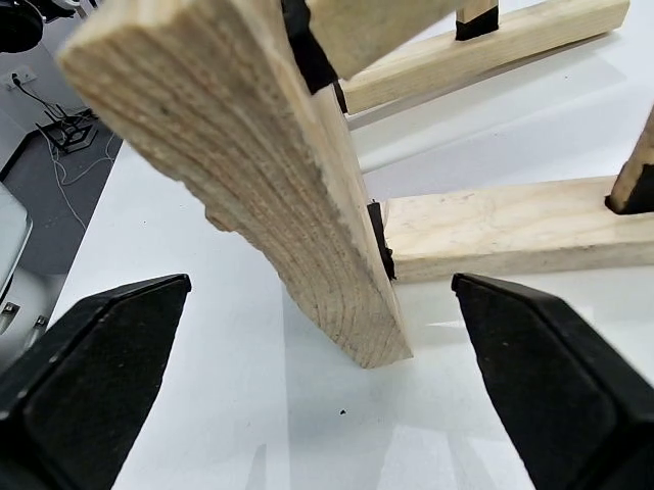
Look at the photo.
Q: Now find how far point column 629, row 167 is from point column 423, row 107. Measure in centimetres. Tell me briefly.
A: Best guess: 15 centimeters.
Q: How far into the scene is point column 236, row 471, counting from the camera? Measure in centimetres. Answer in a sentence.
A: It's 14 centimeters away.
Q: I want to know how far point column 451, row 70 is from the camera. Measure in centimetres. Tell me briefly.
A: Estimated at 22 centimeters.
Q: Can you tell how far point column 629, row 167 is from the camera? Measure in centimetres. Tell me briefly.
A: Maybe 12 centimeters.
